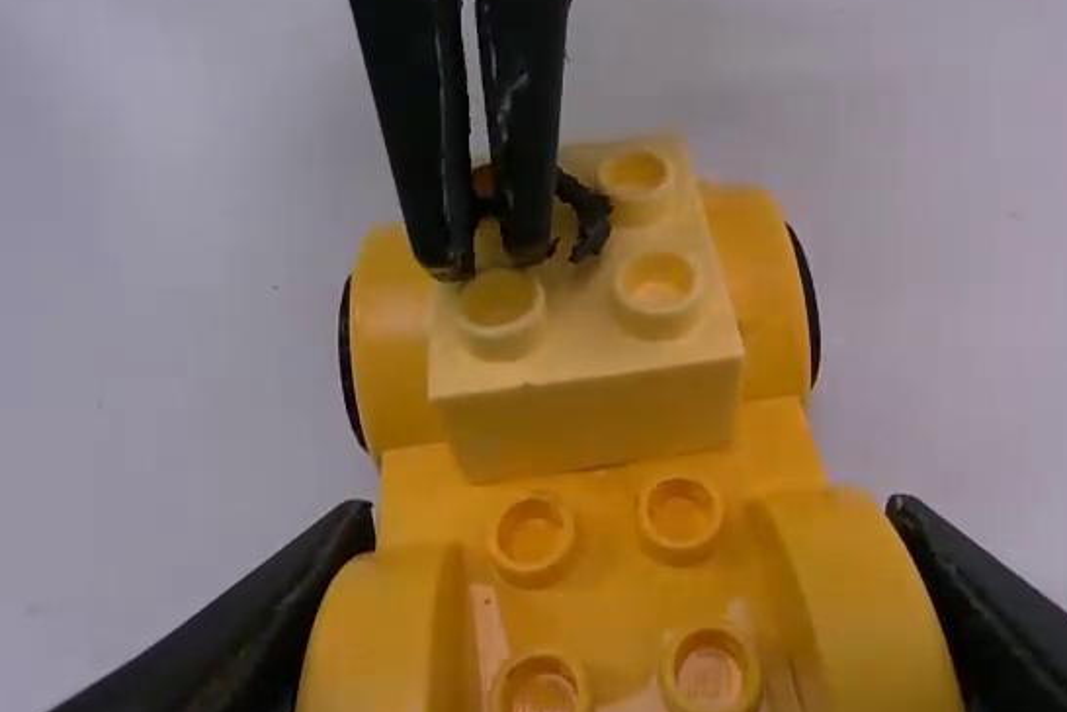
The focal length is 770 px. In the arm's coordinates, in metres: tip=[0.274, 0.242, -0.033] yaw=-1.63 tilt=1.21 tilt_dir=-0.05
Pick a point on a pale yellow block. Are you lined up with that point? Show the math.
Pale yellow block: pixel (589, 431)
Spot straight below the gripper: (633, 542)
Offset right in the picture ≈ -0.005 m
Offset up in the picture ≈ 0.006 m
Picture right, in the arm's axes = (cos(yaw), sin(yaw)) = (cos(-1.63), sin(-1.63)) = (-0.059, -0.998)
Picture up, in the arm's axes = (-sin(yaw), cos(yaw)) = (0.998, -0.059)
Move = offset right × picture right + offset up × picture up = -0.005 × (-0.059, -0.998) + 0.006 × (0.998, -0.059) = (0.006, 0.005) m
New position = tip + move = (0.274, 0.242) + (0.006, 0.005) = (0.280, 0.247) m
Distance to move = √(0.006² + 0.005²) = 0.008 m
Lined up (within 0.02 m)? 0.008 < 0.02, so yes
